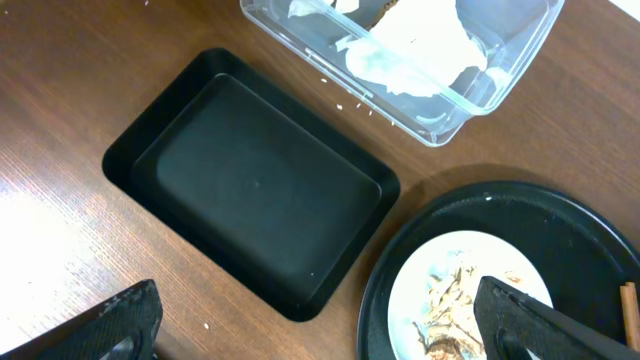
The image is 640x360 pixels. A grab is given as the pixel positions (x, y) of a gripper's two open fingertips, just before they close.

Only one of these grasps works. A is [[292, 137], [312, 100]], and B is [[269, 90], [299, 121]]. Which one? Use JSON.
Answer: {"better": "A", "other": "too_narrow"}

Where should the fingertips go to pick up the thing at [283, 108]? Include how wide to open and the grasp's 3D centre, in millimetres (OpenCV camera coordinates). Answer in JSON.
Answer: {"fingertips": [[272, 123], [296, 89]], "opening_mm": 54, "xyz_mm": [-44, -90, 393]}

